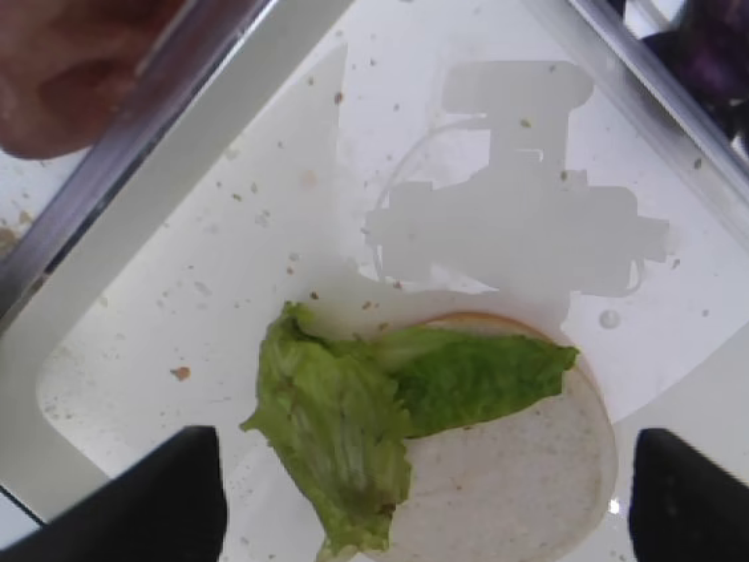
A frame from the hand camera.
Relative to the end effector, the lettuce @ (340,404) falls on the left.
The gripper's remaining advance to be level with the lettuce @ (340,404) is 5.3 cm.
